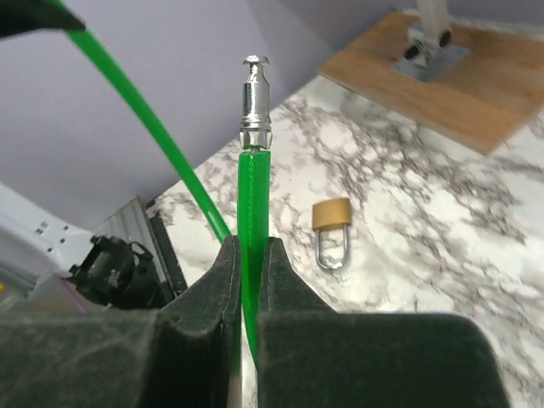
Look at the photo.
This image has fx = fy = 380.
Prompt: In this photo, does pixel <493, 280> lie less than 900 mm from the point the shot was taken from? Answer in JSON.
Response: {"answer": true}

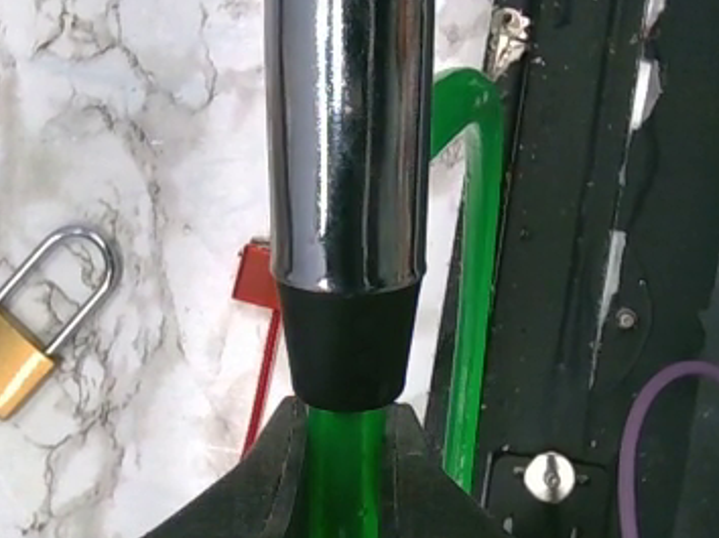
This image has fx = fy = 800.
Prompt: In this photo, does pixel <218, 465> lie less than 200 mm from the point the shot was taken from? Answer in JSON.
Response: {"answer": false}

